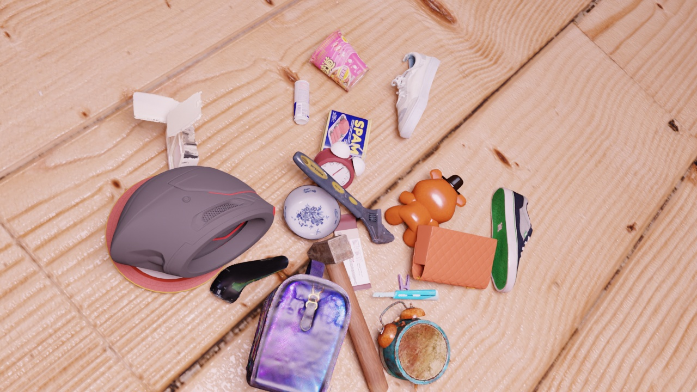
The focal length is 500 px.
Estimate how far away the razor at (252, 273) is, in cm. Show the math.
Edges: (219, 298), (284, 255)
True size parallel to the image plane ~ 14.2 cm
Size in the image = sqrt((284 - 219)**2 + (298 - 255)**2) = 78 px
Distance from the camera = focal length * true size / size in the image = 500 * 14.2 / 78 = 91.0 cm
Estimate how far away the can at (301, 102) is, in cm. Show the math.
Edges: (301, 79), (301, 124)
True size parallel to the image plane ~ 9.7 cm
Size in the image = 124 - 79 = 45 px
Distance from the camera = focal length * true size / size in the image = 500 * 9.7 / 45 = 107.8 cm
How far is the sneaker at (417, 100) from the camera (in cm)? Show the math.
Edges: (426, 55), (400, 137)
True size parallel to the image plane ~ 19.4 cm
Size in the image = sqrt((426 - 400)**2 + (137 - 55)**2) = 86 px
Distance from the camera = focal length * true size / size in the image = 500 * 19.4 / 86 = 112.8 cm
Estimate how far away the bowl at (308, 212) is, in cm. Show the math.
Edges: (282, 212), (340, 212)
True size parallel to the image plane ~ 11.5 cm
Size in the image = 340 - 282 = 58 px
Distance from the camera = focal length * true size / size in the image = 500 * 11.5 / 58 = 99.1 cm
